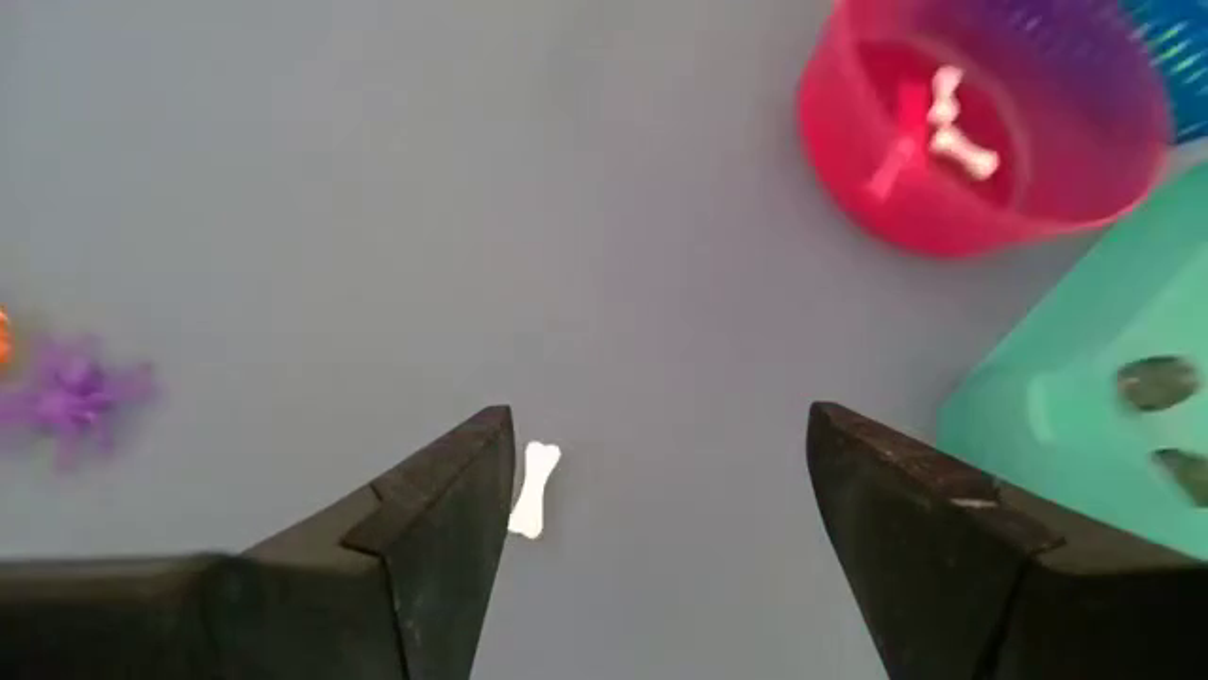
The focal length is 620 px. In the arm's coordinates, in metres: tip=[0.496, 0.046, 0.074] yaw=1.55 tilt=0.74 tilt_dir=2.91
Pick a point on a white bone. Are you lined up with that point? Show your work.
White bone: pixel (533, 490)
Spot straight below the gripper: (594, 491)
Gap right in the image ≈ -0.017 m
Gap up in the image ≈ 0.000 m
Image right, in the arm's axes = (cos(yaw), sin(yaw)) = (cos(1.55), sin(1.55)) = (0.021, 1.000)
Image up, in the arm's axes = (-sin(yaw), cos(yaw)) = (-1.000, 0.021)
Move = gap right * image right + gap up * image up = -0.017 * (0.021, 1.000) + 0.000 * (-1.000, 0.021) = (0.000, -0.017) m
Target = tip + move = (0.496, 0.046) + (0.000, -0.017) = (0.496, 0.029) m
Distance to move = sqrt(0.000^2 + (-0.017)^2) = 0.017 m
Lined up (within 0.02 m)? 0.017 < 0.02, so yes
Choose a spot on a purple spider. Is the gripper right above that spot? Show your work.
Purple spider: pixel (82, 399)
Spot straight below the gripper: (594, 491)
Gap right in the image ≈ -0.130 m
Gap up in the image ≈ 0.018 m
Image right, in the arm's axes = (cos(yaw), sin(yaw)) = (cos(1.55), sin(1.55)) = (0.021, 1.000)
Image up, in the arm's axes = (-sin(yaw), cos(yaw)) = (-1.000, 0.021)
Move = gap right * image right + gap up * image up = -0.130 * (0.021, 1.000) + 0.018 * (-1.000, 0.021) = (-0.021, -0.130) m
Target = tip + move = (0.496, 0.046) + (-0.021, -0.130) = (0.475, -0.084) m
Distance to move = sqrt((-0.021)^2 + (-0.130)^2) = 0.132 m
Lined up (within 0.02 m)? 0.132 >= 0.02, so no
